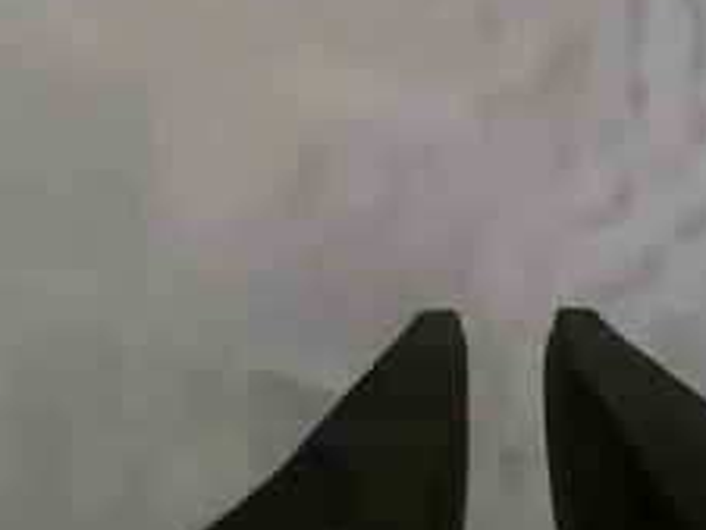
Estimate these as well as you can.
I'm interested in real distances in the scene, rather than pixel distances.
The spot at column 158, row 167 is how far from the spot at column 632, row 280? roughly 6.5 cm
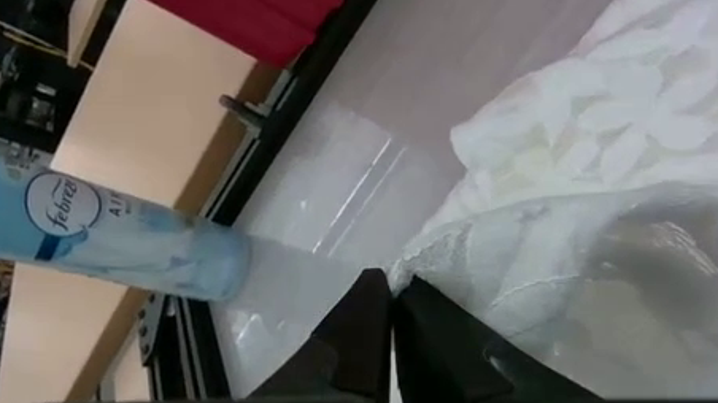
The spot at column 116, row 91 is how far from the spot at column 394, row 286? roughly 89.3 cm
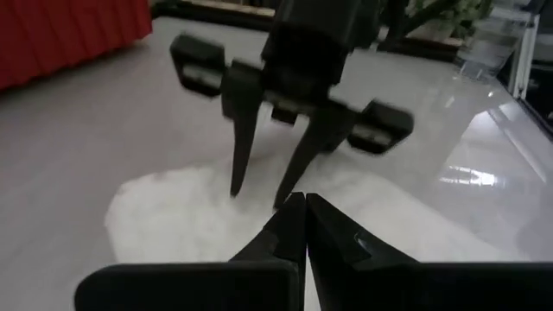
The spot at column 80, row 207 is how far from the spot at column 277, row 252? roughly 25.1 cm
